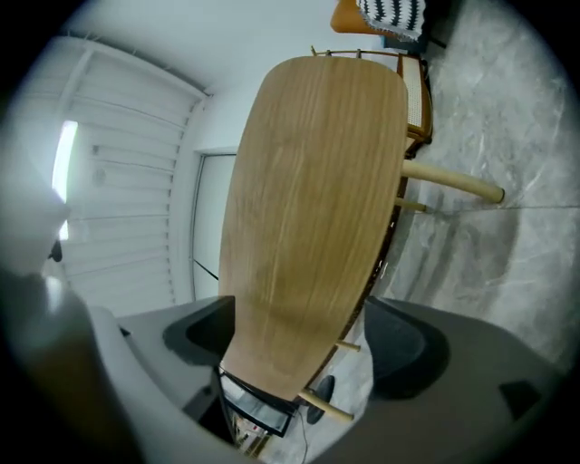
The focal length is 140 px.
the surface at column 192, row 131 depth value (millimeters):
1543
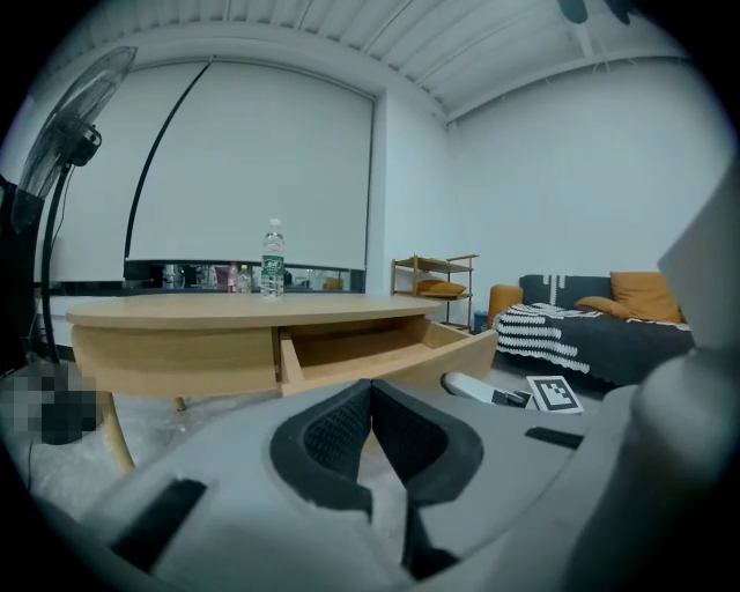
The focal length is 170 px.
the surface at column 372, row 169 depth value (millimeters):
1368
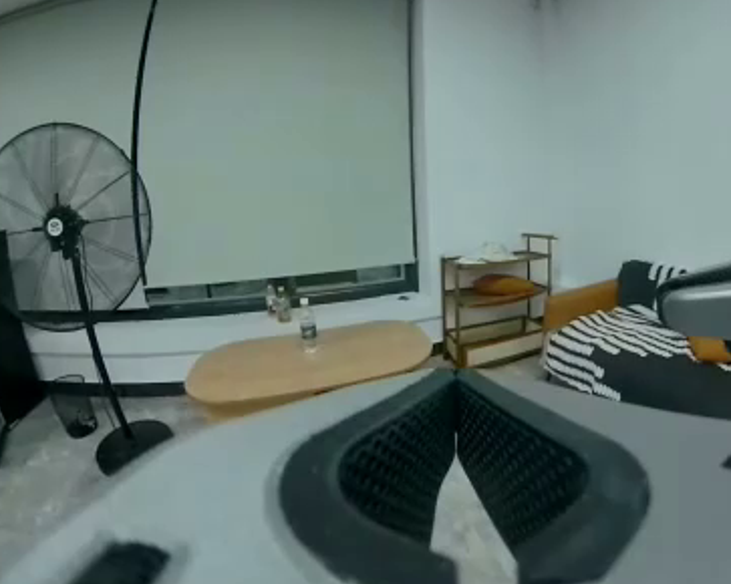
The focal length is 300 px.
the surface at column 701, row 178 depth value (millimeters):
840
